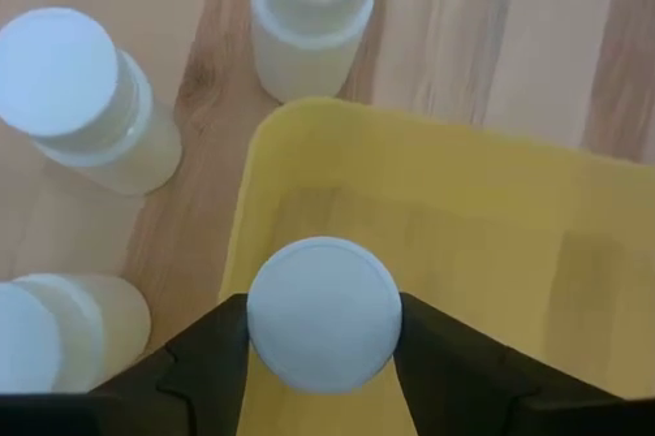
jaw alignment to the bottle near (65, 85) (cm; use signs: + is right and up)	-6.6, 5.4
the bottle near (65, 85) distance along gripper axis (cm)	1.9
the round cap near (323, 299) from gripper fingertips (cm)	1.3
